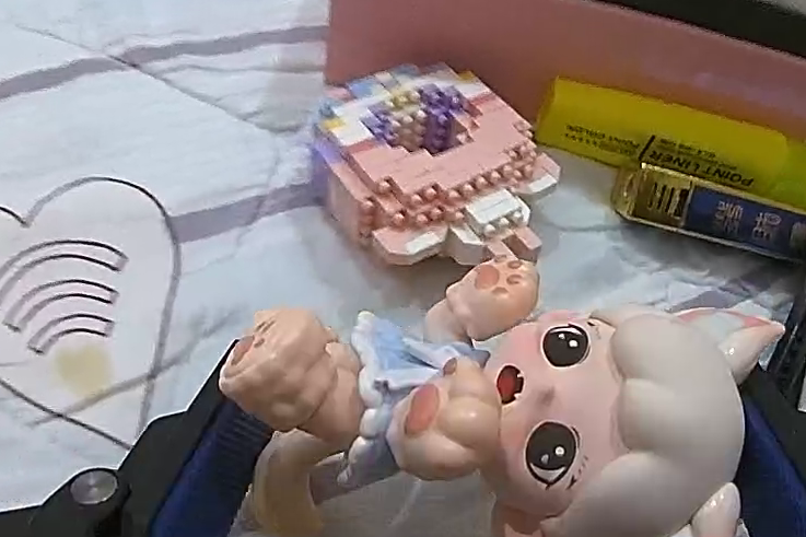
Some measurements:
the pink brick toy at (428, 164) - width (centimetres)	5.8
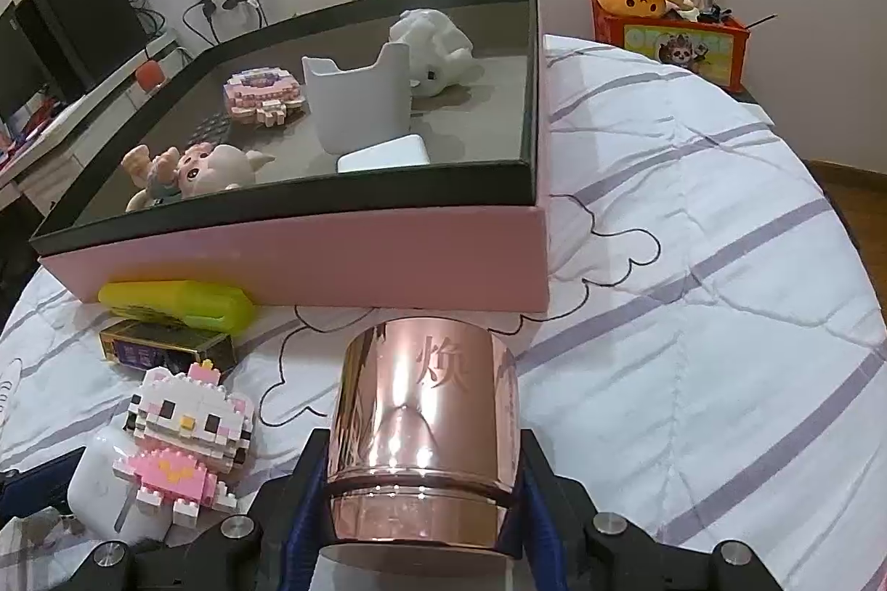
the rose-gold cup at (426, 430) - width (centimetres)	4.2
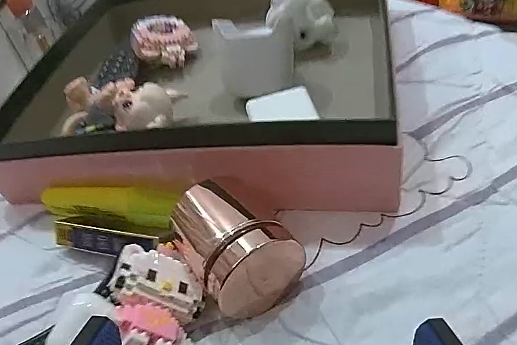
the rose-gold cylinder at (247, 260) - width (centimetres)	3.6
